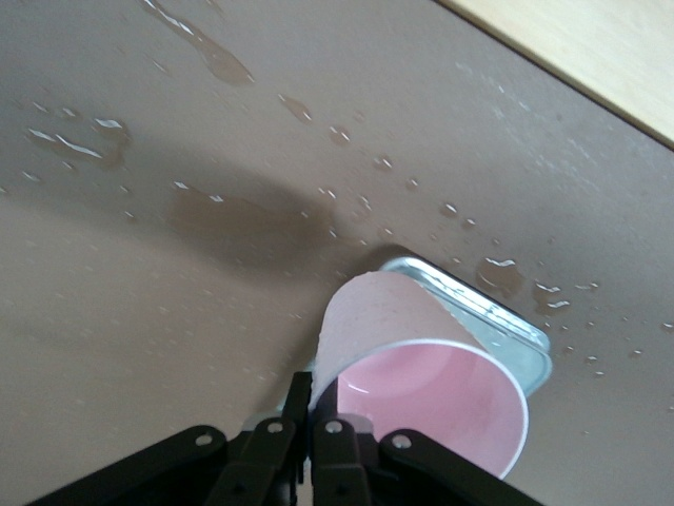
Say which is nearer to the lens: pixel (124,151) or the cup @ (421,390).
The cup @ (421,390) is closest.

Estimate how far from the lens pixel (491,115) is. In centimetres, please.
It's roughly 25 cm from the lens.

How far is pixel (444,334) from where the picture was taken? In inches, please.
Approximately 5 in.

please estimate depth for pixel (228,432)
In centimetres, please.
It's about 36 cm away.

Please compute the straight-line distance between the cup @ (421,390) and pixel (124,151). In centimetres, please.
It's about 22 cm.

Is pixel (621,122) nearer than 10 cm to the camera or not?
no

